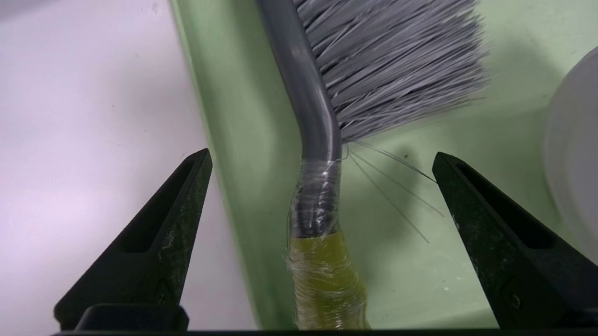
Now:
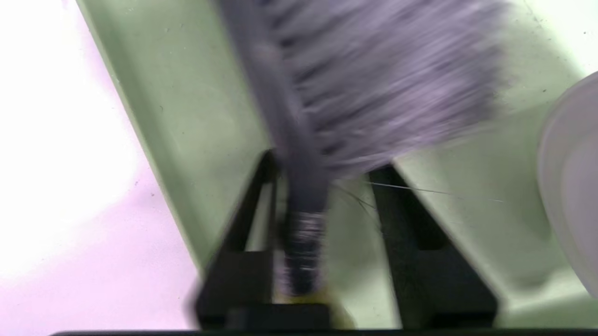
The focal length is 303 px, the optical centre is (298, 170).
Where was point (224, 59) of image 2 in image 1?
[276, 67]
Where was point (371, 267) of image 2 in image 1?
[383, 250]
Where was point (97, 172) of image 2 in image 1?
[153, 150]
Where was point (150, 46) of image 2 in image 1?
[219, 54]
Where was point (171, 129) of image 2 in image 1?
[224, 117]
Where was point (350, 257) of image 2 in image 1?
[365, 239]
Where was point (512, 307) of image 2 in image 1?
hidden
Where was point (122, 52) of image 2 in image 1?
[196, 56]
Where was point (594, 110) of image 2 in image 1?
[561, 123]
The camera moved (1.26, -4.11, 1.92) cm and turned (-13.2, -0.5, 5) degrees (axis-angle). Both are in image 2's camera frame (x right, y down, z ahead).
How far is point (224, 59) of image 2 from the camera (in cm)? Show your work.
In image 1: (276, 67)
Lens distortion: small
Without the rotation = (276, 67) rotated by (13.2, 0.5, -5) degrees = (263, -16)
Disparity in y = -16 - 59 = -75 px
Pixels from centre = -16 - 170 = -186 px
Depth = (focal length × move down - pixels from centre × move ahead) / disparity = (303 × (-4.11) - (-186) × 1.92) / (-75) = (-1245.33 - (-357.12)) / (-75) = -888.21 / (-75) = 11.8 cm
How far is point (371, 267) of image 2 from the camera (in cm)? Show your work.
In image 1: (383, 250)
Lens distortion: small
Without the rotation = (383, 250) rotated by (13.2, 0.5, -5) degrees = (387, 171)
Disparity in y = 171 - 267 = -96 px
Pixels from centre = 171 - 170 = 1 px
Depth = (focal length × move down - pixels from centre × move ahead) / disparity = (303 × (-4.11) - 1 × 1.92) / (-96) = (-1245.33 - 1.92) / (-96) = -1247.25 / (-96) = 13.0 cm
